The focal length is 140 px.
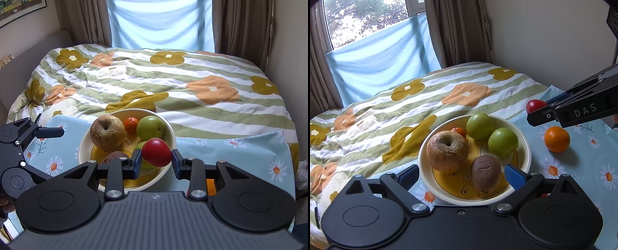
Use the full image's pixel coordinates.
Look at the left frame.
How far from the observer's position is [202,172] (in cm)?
7.8

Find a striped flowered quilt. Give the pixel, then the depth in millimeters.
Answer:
(173, 81), 799 millimeters

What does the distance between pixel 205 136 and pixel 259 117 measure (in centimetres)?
28.6

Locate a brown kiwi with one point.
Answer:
[114, 156]

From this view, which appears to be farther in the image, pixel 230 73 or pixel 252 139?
pixel 230 73

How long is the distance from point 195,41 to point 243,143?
1315 millimetres

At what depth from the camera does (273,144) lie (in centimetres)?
25.3

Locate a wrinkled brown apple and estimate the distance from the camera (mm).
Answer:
(107, 132), 255 mm

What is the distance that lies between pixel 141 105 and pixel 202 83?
36.5 centimetres

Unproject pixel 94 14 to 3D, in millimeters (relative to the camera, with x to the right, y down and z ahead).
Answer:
(-643, -1091, 1127)

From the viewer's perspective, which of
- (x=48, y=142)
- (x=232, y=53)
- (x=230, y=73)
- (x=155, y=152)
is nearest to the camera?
(x=155, y=152)

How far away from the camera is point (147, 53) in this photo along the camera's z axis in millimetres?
1070

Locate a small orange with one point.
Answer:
(131, 125)

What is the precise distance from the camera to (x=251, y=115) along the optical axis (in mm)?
544

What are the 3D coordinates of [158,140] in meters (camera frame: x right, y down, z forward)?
(0.003, 0.022, 0.142)

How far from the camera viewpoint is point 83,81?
941 millimetres

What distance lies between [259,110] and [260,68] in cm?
78.3

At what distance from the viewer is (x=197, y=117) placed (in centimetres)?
58.8

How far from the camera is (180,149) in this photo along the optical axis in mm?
287

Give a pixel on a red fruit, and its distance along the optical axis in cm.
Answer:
[157, 152], 13.2 cm

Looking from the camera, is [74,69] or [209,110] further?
[74,69]

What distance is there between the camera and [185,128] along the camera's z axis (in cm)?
55.3
